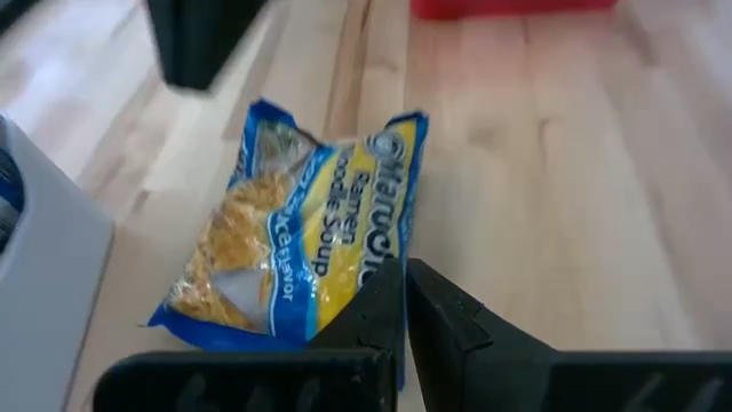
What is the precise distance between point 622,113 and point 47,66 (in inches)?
19.39

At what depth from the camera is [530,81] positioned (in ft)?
0.851

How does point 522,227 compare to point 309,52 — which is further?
point 309,52

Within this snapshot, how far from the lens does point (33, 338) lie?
161 millimetres

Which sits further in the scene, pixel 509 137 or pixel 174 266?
pixel 509 137

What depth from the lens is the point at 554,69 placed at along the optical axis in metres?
0.264

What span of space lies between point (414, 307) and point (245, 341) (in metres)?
0.106

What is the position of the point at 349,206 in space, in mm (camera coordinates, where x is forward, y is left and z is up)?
(171, 9, 1)

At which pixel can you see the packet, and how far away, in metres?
(300, 247), 0.167 metres

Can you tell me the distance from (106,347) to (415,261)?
0.591ft

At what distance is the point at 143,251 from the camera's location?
220 millimetres

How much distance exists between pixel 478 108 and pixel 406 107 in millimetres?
49

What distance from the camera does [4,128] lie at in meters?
0.167

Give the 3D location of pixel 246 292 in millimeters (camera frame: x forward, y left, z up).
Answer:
(164, 55, -37)

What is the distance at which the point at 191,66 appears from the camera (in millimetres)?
106

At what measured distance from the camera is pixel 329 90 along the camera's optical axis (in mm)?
281

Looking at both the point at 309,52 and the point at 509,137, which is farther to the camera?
the point at 309,52

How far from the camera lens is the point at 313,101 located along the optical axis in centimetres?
27.6
